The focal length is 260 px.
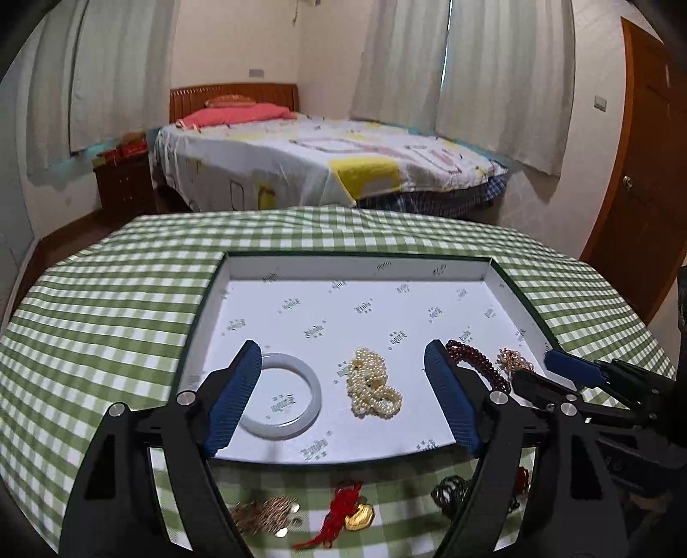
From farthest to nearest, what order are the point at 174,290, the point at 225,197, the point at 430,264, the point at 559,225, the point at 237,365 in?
the point at 559,225 > the point at 225,197 > the point at 430,264 > the point at 174,290 > the point at 237,365

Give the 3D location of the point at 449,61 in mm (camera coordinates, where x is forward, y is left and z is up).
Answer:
(1253, -724, 1479)

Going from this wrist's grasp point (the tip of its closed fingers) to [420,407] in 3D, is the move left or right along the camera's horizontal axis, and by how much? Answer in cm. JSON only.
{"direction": "right", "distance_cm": 5.9}

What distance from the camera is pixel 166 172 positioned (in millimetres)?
1444

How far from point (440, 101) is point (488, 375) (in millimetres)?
1889

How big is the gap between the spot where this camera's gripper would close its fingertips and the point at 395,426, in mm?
91

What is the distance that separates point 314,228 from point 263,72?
267.4 cm

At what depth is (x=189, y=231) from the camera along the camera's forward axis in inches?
14.01

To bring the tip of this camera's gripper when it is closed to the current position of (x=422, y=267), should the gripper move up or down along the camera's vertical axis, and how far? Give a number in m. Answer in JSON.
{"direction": "up", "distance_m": 0.046}

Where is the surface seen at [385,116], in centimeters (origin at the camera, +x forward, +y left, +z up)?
(175.7, -32.1, 124.0)

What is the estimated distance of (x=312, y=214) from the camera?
0.460 m

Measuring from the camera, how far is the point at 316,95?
7.258ft

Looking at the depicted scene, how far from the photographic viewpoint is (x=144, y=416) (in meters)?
0.061

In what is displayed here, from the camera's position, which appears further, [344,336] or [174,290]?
[174,290]

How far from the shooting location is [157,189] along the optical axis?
176.5 cm

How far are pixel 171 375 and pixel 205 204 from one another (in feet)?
3.456

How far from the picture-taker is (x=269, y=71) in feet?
6.661

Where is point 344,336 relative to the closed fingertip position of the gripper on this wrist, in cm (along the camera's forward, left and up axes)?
(10.6, 0.0, -1.9)

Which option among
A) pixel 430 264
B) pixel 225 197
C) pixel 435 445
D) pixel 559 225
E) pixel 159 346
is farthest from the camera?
pixel 559 225

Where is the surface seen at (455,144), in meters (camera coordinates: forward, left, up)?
(1.465, -0.729, 0.868)

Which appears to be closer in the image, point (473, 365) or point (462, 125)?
point (473, 365)

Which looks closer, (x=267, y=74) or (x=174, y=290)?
(x=174, y=290)

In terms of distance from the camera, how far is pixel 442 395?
9.1 centimetres

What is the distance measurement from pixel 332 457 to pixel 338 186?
0.471 metres

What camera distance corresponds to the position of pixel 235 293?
0.266 meters

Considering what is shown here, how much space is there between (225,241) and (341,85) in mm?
2379

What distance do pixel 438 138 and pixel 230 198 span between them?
1438mm
